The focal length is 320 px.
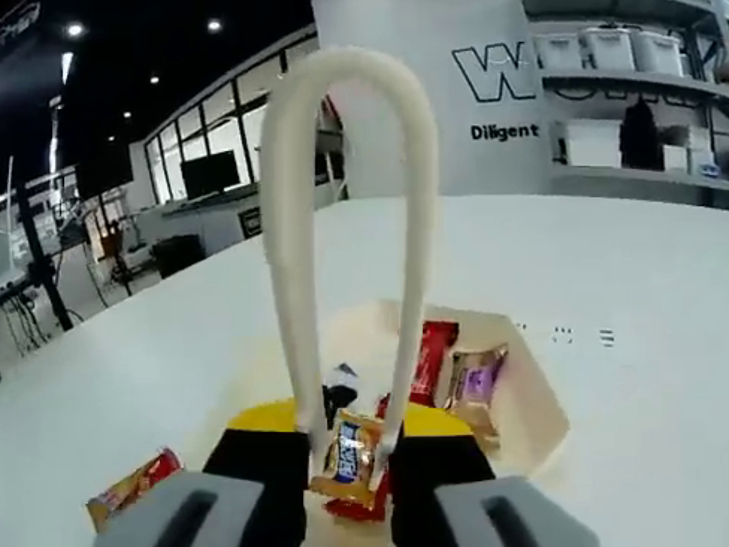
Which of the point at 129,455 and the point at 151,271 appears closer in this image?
the point at 129,455

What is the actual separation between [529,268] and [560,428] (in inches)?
10.64

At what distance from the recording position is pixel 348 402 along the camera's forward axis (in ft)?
0.609

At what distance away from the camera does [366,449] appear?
0.356ft

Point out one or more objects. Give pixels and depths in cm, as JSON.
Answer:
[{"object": "purple-and-tan packet", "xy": [477, 375], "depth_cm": 17.7}, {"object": "red packet", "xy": [435, 360], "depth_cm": 20.7}]

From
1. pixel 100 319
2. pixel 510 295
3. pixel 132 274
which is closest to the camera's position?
pixel 510 295

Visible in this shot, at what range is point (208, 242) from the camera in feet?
6.939

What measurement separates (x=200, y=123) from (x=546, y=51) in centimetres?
460.1

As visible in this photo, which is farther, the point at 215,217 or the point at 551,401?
the point at 215,217

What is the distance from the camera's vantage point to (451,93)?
6.565 feet

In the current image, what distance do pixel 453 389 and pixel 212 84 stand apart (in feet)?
15.670

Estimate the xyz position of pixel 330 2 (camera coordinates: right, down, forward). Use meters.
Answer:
(-0.236, -2.267, 1.895)

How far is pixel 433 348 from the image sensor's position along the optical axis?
21.9 centimetres

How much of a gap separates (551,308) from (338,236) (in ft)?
1.443

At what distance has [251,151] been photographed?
3712 millimetres

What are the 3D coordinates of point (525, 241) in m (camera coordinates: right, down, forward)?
(0.247, -0.046, 0.436)

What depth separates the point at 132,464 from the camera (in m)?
0.152

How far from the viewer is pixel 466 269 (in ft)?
1.260
